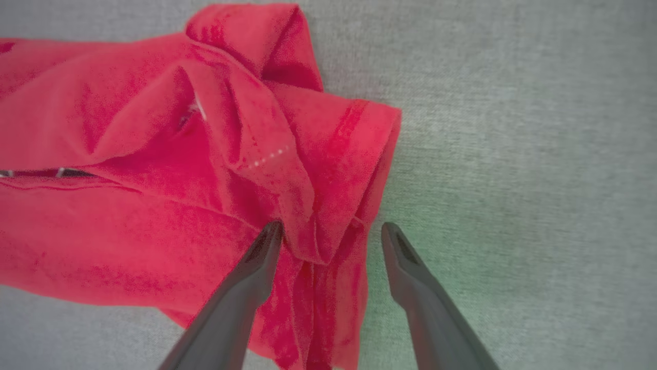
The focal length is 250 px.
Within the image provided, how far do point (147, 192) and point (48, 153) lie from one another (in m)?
0.048

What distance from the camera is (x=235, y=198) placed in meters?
0.102

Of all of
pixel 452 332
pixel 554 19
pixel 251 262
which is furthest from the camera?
pixel 554 19

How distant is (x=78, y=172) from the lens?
0.391ft

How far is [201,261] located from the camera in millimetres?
115

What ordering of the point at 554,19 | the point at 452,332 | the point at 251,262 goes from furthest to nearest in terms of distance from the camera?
1. the point at 554,19
2. the point at 251,262
3. the point at 452,332

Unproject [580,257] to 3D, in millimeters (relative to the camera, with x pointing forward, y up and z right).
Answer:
(103, -31, 107)

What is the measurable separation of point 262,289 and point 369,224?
4.8 cm

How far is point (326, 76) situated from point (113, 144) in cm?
9.2

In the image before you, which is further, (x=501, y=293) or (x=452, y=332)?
(x=501, y=293)

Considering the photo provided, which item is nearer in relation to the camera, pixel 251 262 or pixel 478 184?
pixel 251 262

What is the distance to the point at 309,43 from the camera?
10.1 centimetres

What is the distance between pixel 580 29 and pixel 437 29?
6.0cm

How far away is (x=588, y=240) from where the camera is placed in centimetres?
10.3

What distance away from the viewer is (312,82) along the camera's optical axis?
105 mm

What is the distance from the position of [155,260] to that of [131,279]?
1.7cm

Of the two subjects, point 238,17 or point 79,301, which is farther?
point 79,301

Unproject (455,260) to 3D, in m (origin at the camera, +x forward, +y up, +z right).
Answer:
(0.110, -0.033, 0.056)

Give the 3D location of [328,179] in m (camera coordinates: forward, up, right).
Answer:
(0.097, 0.002, 0.000)

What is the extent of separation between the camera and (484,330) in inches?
4.35

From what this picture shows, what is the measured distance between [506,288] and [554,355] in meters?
0.040

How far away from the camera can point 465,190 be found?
0.354ft

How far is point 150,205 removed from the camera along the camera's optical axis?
11.5 centimetres
